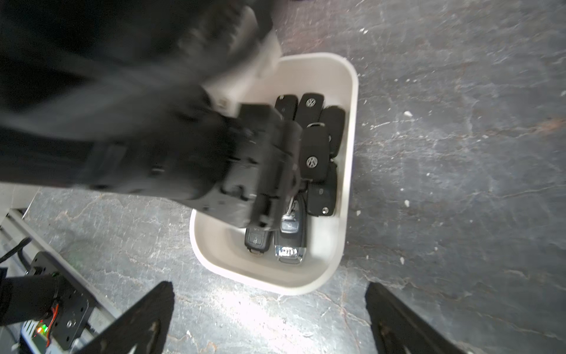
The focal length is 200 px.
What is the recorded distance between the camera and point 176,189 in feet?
0.294

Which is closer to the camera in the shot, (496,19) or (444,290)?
(444,290)

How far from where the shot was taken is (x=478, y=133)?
21.6cm

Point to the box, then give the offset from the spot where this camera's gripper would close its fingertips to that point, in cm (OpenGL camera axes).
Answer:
(349, 147), offset (7.3, 7.7, -9.4)

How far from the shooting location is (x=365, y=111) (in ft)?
0.872

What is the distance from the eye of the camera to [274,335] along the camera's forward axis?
222 millimetres

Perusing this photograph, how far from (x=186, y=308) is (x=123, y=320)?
0.236 metres

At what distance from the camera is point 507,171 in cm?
19.8

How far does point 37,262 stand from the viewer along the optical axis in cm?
37.8

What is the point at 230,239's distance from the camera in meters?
0.266

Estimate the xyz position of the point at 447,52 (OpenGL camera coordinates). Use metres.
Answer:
(0.223, 0.148, -0.252)

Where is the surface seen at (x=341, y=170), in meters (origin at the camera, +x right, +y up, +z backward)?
(0.087, 0.008, -0.250)

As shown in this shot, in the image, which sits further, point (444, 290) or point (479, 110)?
point (479, 110)

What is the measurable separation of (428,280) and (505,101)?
20.1 cm

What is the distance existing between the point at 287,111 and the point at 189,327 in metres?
0.300

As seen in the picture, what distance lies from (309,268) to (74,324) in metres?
0.374

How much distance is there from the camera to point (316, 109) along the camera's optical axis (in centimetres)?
26.9

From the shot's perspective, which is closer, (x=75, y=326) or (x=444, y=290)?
(x=444, y=290)
